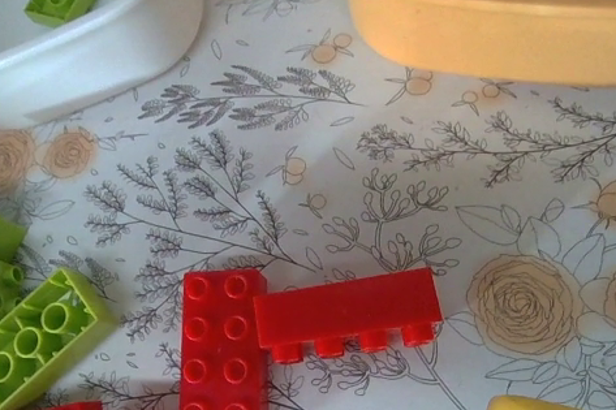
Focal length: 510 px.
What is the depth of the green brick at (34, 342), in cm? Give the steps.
True size ≈ 3.6 cm
Opposite edges: (8, 313), (62, 373)
Size in the image = √((62 - 8)² + (373 - 313)²) = 81 px
Depth = focal length · true size / size in the image = 510 · 3.6 / 81 = 22.7 cm
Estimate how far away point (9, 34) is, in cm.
29.8
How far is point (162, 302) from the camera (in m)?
0.23
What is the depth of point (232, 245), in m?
0.23
